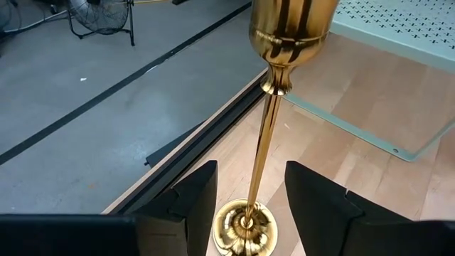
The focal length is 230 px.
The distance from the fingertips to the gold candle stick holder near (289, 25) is 3 in.
